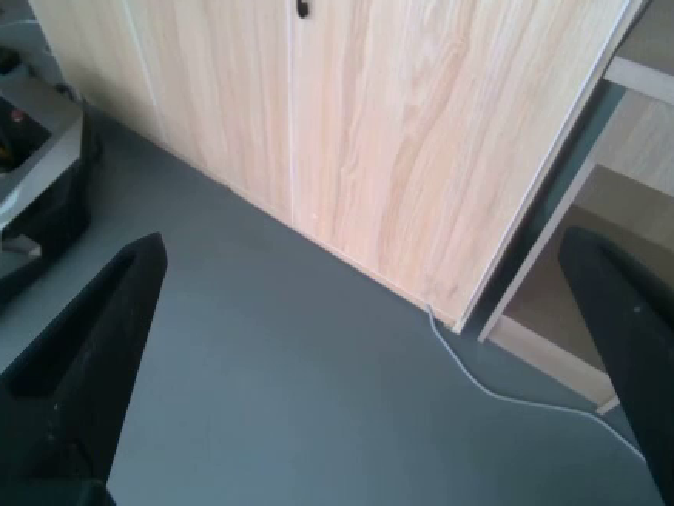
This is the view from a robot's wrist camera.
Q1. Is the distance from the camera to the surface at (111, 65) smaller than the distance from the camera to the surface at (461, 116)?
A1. no

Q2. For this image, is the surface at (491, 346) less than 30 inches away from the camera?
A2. no

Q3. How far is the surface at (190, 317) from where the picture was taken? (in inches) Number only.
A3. 42

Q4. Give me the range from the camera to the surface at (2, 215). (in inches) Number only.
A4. 38

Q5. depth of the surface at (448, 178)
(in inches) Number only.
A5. 32

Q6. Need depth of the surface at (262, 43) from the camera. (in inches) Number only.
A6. 33

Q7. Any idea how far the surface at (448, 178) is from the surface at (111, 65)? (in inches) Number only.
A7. 33

